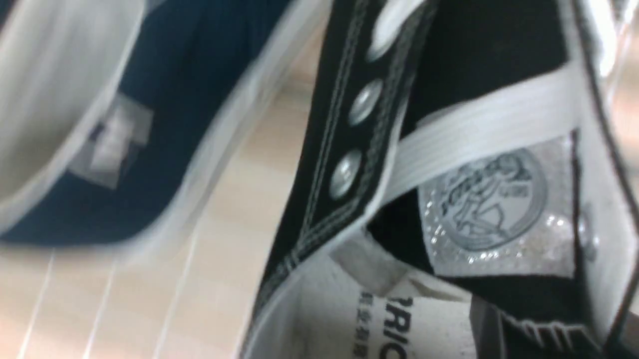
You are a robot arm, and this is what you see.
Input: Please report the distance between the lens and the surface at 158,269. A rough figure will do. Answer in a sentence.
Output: The camera's distance to the surface at 158,269 comes out to 30 centimeters.
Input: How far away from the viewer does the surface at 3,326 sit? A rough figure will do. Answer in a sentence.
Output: In camera coordinates, the surface at 3,326 has a depth of 33 centimeters.
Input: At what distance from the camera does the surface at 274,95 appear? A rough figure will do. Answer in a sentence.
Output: From the viewpoint of this photo, the surface at 274,95 is 29 centimeters away.
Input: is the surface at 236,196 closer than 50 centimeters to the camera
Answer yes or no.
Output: yes
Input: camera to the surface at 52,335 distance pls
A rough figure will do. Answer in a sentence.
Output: Measured from the camera, the surface at 52,335 is 31 centimeters away.
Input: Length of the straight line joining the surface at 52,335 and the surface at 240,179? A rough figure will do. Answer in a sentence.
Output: A string stretched from the surface at 52,335 to the surface at 240,179 would measure 18 centimeters.
